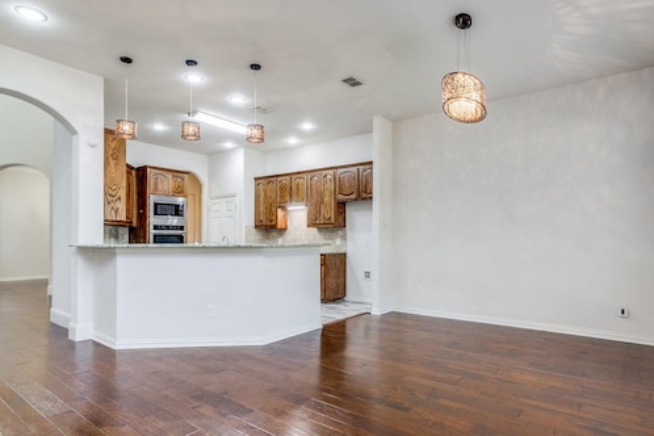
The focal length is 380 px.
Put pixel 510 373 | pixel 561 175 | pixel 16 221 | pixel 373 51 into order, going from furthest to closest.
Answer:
pixel 16 221, pixel 561 175, pixel 373 51, pixel 510 373

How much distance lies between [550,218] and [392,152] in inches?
96.6

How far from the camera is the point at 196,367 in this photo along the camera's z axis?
10.9ft

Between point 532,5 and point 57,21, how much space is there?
3945 millimetres

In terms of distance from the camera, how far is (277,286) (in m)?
4.33

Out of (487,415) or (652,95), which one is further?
(652,95)

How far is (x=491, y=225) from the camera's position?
5.24 meters

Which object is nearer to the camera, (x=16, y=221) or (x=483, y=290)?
(x=483, y=290)

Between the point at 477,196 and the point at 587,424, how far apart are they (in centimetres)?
343

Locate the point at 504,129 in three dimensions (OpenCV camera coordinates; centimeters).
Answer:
(234, -116, 517)

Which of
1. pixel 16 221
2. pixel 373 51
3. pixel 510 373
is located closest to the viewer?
pixel 510 373

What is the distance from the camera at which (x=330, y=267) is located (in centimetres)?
692

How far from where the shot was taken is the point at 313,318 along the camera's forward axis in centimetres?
480

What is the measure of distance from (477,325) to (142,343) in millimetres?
4089

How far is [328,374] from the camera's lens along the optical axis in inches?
125

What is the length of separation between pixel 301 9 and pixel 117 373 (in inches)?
133

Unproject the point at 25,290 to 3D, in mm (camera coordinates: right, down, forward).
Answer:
(-6477, 1575, 8057)

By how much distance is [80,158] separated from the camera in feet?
13.9

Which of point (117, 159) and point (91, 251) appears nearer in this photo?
point (91, 251)

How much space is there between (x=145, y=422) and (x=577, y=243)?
481 cm

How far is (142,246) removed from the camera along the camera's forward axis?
3.87 m

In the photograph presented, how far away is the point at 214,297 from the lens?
4015 millimetres

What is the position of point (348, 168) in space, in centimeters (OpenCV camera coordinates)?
(37, -85, 677)
